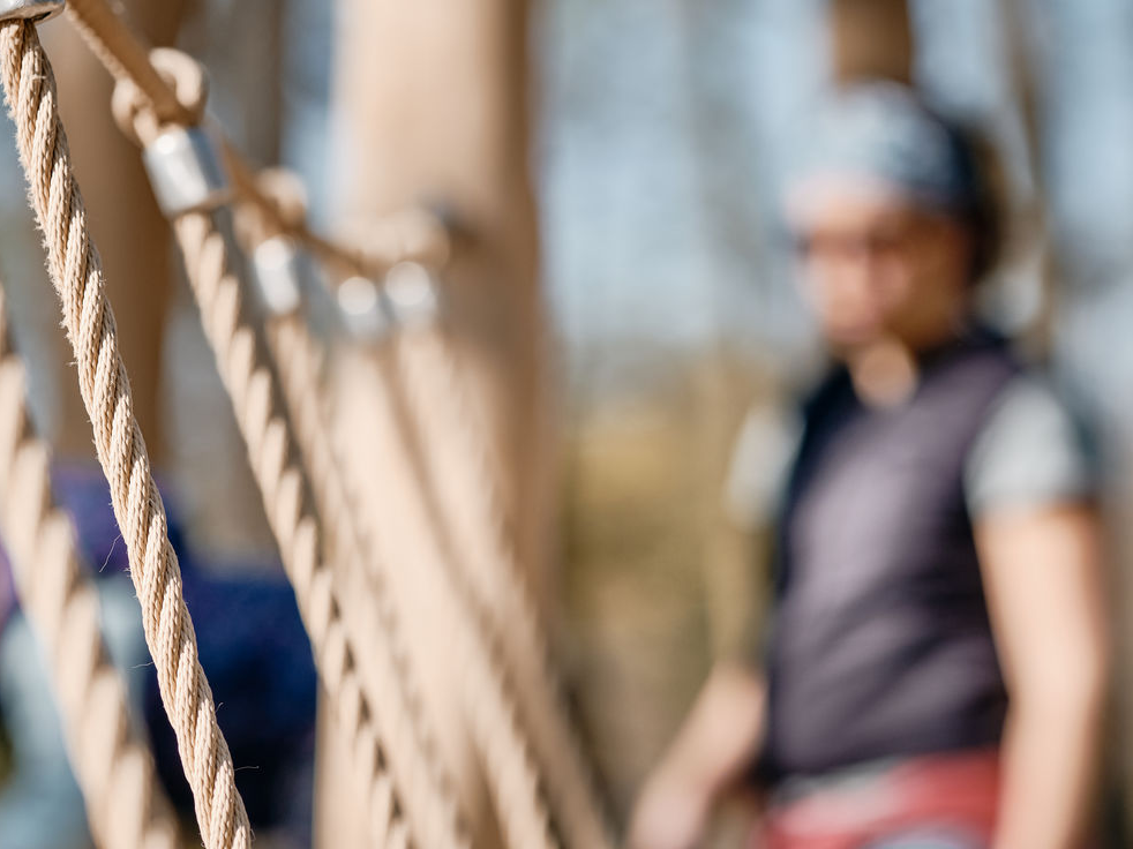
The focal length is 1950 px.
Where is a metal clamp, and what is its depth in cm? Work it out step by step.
Location: (185, 172)
Opposite edges: (163, 130), (207, 209)
Span in the image = √((207 - 163)² + (209 - 130)²) = 90 px
True span ≈ 4.7 cm
Distance from the camera = focal length · true span / span in the image = 1950 · 4.7 / 90 = 101.8 cm
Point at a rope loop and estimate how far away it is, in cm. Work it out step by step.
Location: (148, 112)
Opposite edges: (118, 127), (202, 67)
Span in the image = √((202 - 118)² + (127 - 67)²) = 103 px
True span ≈ 5.6 cm
Distance from the camera = focal length · true span / span in the image = 1950 · 5.6 / 103 = 106.0 cm
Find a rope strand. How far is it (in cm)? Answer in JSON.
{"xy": [136, 503], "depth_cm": 84.0}
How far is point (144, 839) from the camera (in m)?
0.823
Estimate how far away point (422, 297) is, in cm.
145.6
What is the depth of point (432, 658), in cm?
144.2
